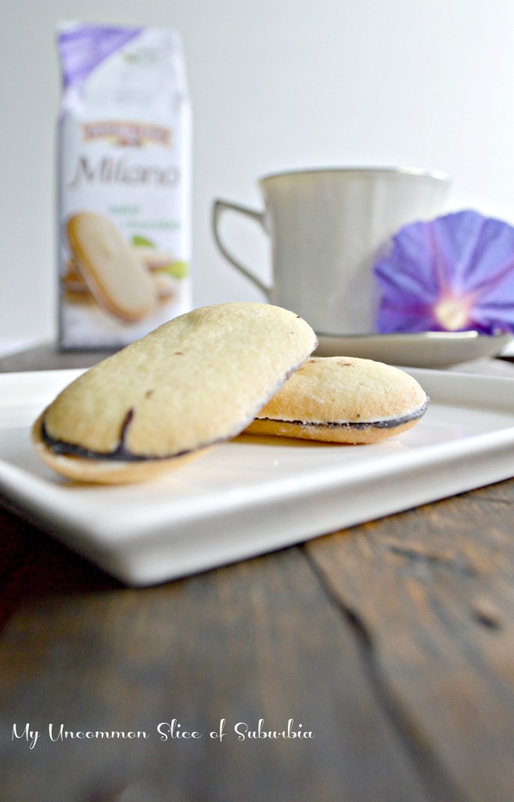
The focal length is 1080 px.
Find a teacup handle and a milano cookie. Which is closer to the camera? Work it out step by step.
Teacup handle: at (221, 247), depth ≈ 56.9 cm
Milano cookie: at (172, 392), depth ≈ 27.1 cm
Compare the depths: 27.1 < 56.9
Closer: milano cookie
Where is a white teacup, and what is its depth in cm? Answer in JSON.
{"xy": [333, 236], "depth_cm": 48.6}
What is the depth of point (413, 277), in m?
0.471
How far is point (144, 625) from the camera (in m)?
0.239
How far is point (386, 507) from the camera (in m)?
0.269
